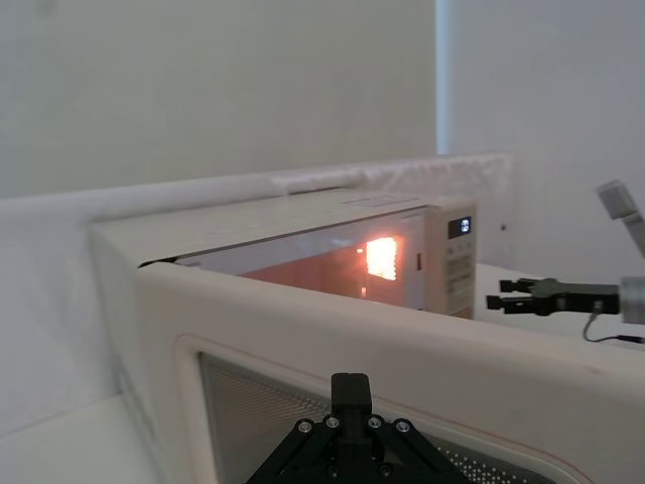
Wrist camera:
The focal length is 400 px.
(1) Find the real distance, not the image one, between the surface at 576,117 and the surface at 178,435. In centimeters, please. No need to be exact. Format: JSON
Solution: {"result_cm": 102}
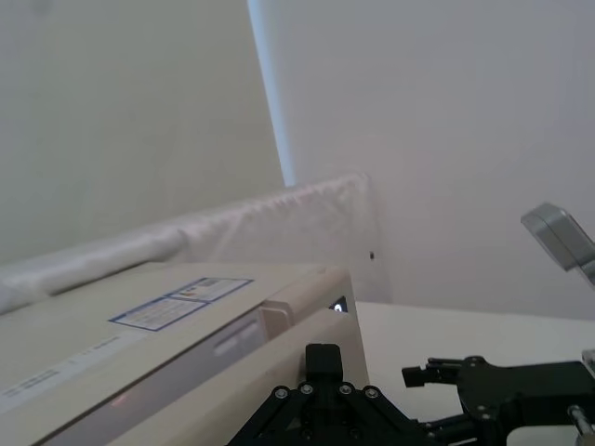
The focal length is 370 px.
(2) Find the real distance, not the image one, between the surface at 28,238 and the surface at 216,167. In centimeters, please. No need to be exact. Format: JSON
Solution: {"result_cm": 36}
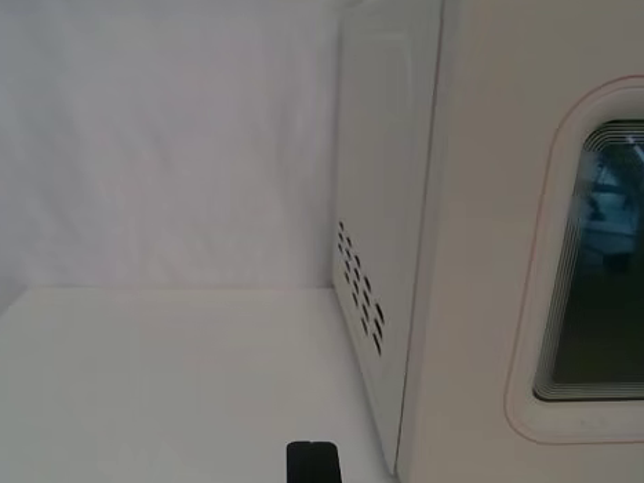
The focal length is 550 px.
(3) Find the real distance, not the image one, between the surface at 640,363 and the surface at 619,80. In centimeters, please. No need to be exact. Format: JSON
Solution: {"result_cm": 12}
